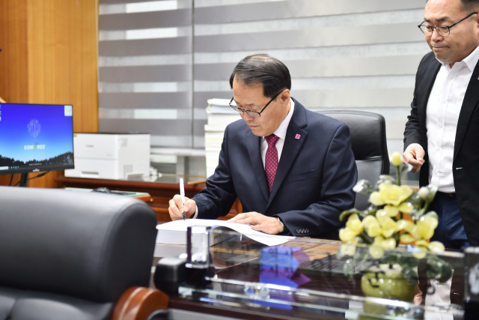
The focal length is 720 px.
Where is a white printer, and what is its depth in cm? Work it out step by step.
Position in the image: (110, 155)
Edges: (74, 157), (149, 154)
Size in pixels = sqrt((149 - 74)^2 + (157 - 154)^2) = 75 px
Actual size: about 38.4 cm
Distance from the camera = focal length * actual size / size in pixels = 720 * 38.4 / 75 = 368.6 cm
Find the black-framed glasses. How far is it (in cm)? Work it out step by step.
Position in the image: (440, 28)
Edges: (422, 32), (477, 13)
Size in pixels = sqrt((477 - 422)^2 + (32 - 13)^2) = 58 px
Actual size: about 17.8 cm
Distance from the camera = focal length * actual size / size in pixels = 720 * 17.8 / 58 = 221.0 cm
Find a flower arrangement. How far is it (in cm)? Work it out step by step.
Position in the image: (396, 227)
Edges: (366, 180), (441, 281)
Size in pixels = sqrt((441 - 366)^2 + (281 - 180)^2) = 126 px
Actual size: about 26.7 cm
Distance from the camera = focal length * actual size / size in pixels = 720 * 26.7 / 126 = 152.6 cm
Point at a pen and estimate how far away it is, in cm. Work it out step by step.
Position in the image: (182, 195)
Edges: (181, 177), (184, 219)
Size in pixels = sqrt((184 - 181)^2 + (219 - 177)^2) = 42 px
Actual size: about 13.1 cm
Distance from the camera = focal length * actual size / size in pixels = 720 * 13.1 / 42 = 224.6 cm
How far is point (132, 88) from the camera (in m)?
4.127
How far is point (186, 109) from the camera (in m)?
3.960
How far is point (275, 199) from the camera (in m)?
2.392
